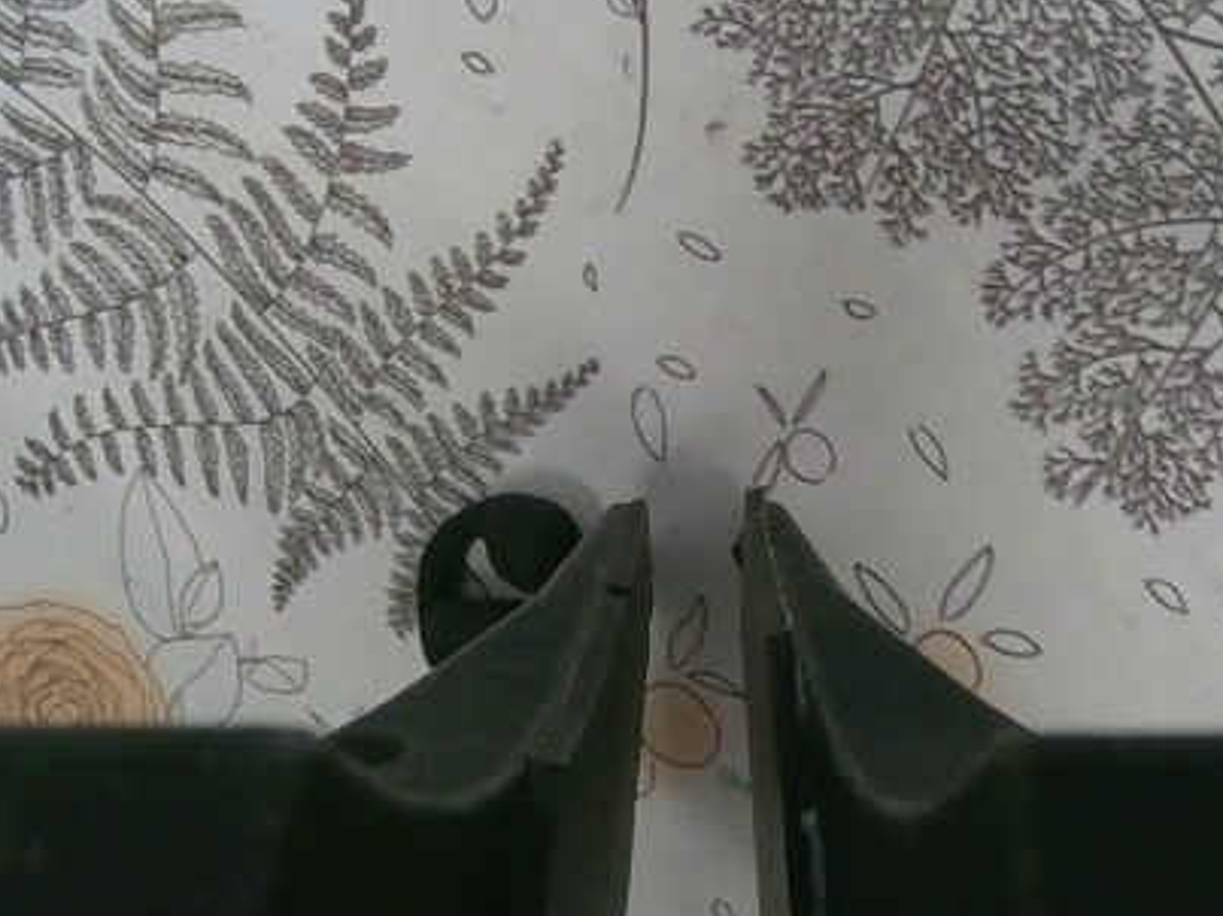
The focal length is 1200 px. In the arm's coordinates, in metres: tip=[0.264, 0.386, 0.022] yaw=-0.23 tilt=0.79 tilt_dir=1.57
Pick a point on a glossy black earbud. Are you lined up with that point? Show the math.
Glossy black earbud: pixel (496, 562)
Where the gripper would land, going straight down: (704, 520)
Error right in the picture ≈ -0.027 m
Error up in the picture ≈ -0.006 m
Picture right, in the arm's axes = (cos(yaw), sin(yaw)) = (cos(-0.23), sin(-0.23)) = (0.974, -0.228)
Picture up, in the arm's axes = (-sin(yaw), cos(yaw)) = (0.228, 0.974)
Move = error right × picture right + error up × picture up = -0.027 × (0.974, -0.228) + (-0.006) × (0.228, 0.974) = (-0.028, 0.000) m
Goal = tip + move = (0.264, 0.386) + (-0.028, 0.000) = (0.236, 0.386) m
Distance to move = √((-0.028)² + 0.000²) = 0.028 m
Lined up (within 0.02 m)? 0.028 ≥ 0.02, so no
